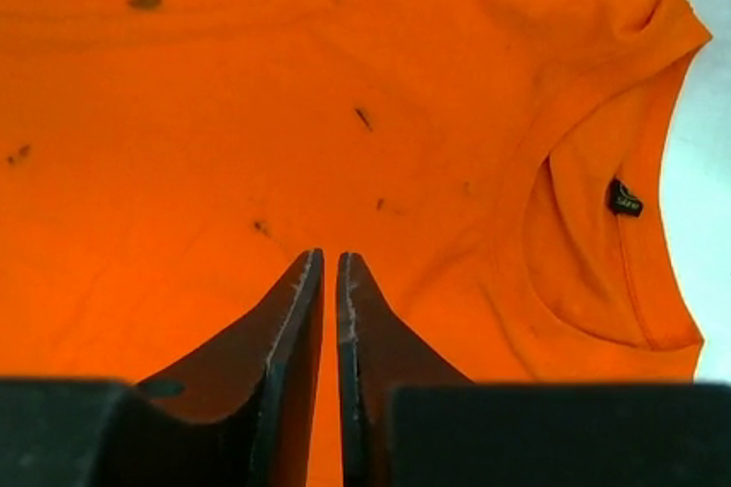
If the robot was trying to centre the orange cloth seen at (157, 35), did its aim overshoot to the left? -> no
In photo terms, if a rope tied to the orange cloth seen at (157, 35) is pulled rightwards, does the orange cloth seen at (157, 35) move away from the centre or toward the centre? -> toward the centre
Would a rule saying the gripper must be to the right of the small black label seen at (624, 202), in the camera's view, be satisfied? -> no
